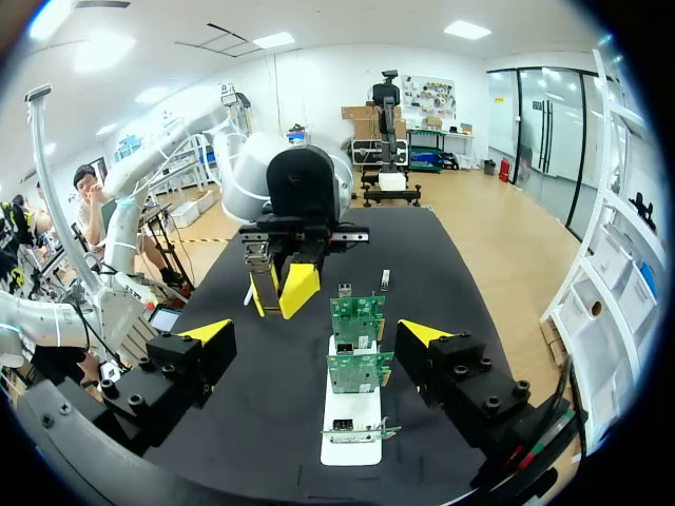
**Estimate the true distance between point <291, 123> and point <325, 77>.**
1.08 m

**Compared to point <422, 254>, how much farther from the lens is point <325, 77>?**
2.54 m

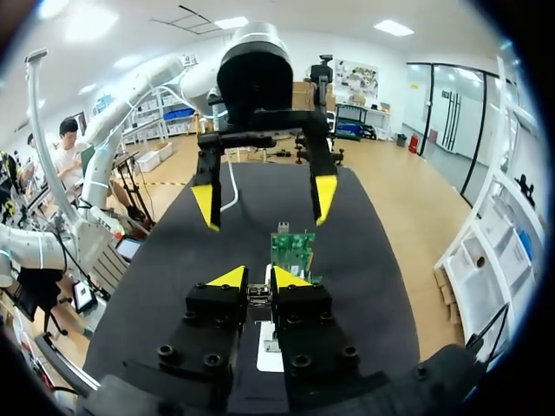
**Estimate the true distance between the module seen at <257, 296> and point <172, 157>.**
3.45 m

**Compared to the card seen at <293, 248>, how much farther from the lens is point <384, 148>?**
2.74 m

